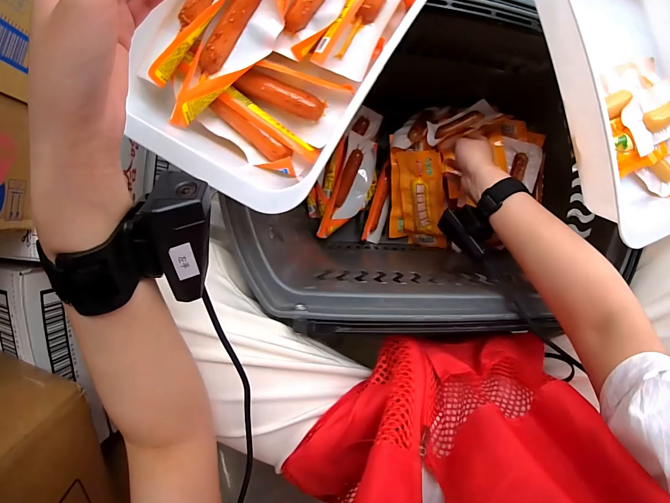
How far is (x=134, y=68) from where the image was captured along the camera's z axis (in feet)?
0.89

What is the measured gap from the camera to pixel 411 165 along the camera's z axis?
57.9 cm

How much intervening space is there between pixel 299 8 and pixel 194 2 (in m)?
0.10

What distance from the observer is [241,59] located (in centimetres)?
27.6

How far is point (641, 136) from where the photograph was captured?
0.28 metres

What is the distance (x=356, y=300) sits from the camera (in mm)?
349

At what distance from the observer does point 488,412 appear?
9.75 inches

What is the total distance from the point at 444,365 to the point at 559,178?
1.139 feet

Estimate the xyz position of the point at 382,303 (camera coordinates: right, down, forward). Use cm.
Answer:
(4.5, 5.0, 34.6)

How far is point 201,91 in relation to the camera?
0.886 feet

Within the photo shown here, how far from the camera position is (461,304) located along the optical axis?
35.6 centimetres

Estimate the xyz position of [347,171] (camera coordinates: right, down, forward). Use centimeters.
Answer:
(2.0, -14.0, 62.9)

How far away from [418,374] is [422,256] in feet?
1.13

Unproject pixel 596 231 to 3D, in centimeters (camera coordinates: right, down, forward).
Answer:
(34.3, -2.4, 39.0)

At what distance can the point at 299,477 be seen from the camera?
0.33 m

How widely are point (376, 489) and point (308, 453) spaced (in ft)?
0.40

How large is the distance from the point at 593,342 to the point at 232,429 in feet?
1.02
